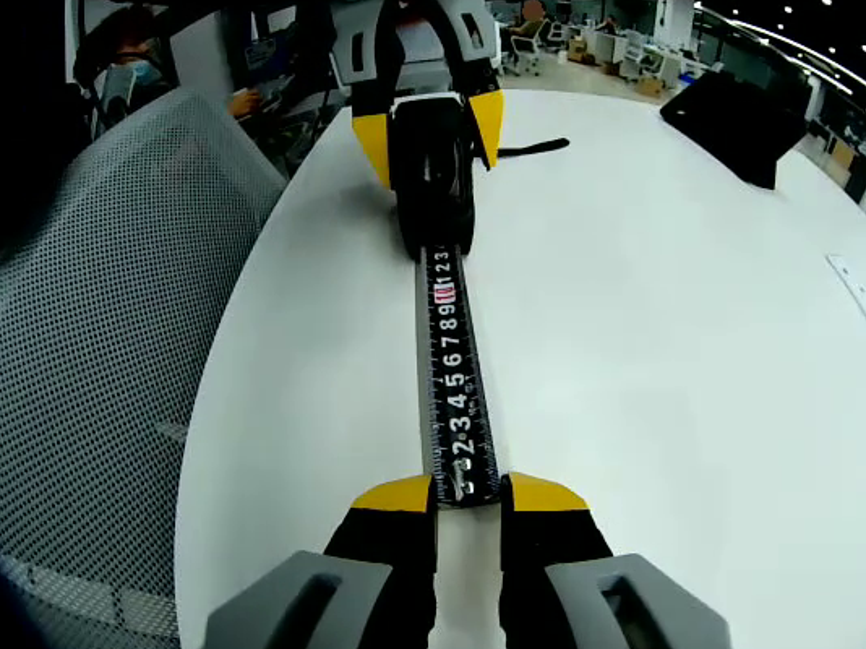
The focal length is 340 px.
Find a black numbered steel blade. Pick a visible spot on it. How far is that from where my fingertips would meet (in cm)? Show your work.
Where the fingertips would meet: at (480, 462), depth ≈ 12.5 cm
Black numbered steel blade: at (464, 469), depth ≈ 11.5 cm
Ahead = object depth − fingertip depth = 11.5 − 12.5 = -1.0 cm
Right of the fingertips ≈ -0.6 cm
Down from the fingertips ≈ -0.2 cm
Straight-line distance = √(ahead² + right² + down²) = √((-1.0)² + (-0.6)² + (-0.2)²) = 1.2 cm
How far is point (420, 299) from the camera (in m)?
0.180
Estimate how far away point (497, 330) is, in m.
0.173
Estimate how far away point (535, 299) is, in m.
0.184
